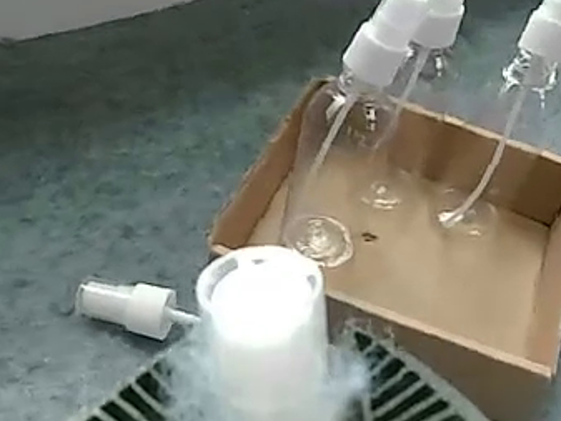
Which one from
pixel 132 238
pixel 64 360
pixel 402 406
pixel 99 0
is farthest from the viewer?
pixel 99 0

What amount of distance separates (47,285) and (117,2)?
24.4 centimetres

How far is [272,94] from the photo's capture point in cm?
48.0

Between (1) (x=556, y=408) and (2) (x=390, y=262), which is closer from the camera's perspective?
(1) (x=556, y=408)

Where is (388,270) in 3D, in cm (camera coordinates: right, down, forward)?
(5.6, 3.1, 38.8)

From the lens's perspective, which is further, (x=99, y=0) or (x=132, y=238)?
(x=99, y=0)

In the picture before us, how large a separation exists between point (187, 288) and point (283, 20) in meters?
0.256

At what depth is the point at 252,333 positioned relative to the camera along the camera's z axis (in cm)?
10.6

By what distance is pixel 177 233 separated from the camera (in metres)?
0.385

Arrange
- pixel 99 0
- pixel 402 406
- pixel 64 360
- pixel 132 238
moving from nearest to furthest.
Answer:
1. pixel 402 406
2. pixel 64 360
3. pixel 132 238
4. pixel 99 0

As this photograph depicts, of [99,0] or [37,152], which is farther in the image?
[99,0]

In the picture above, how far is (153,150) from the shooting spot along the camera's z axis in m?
0.427

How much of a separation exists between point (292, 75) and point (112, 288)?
0.732 ft

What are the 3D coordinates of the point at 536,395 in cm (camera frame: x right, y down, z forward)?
(10.5, 7.6, 30.9)

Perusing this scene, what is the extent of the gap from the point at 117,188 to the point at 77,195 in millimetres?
21

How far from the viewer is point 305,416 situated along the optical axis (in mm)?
110

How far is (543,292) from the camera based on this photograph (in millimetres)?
373

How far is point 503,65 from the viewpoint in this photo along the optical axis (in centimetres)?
54.1

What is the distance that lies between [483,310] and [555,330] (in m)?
0.055

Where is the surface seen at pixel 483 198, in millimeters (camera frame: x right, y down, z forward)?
(116, -6, 432)

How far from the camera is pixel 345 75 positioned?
0.309 m

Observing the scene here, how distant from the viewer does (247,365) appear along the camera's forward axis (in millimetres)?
107

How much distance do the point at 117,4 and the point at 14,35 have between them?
7.3 cm
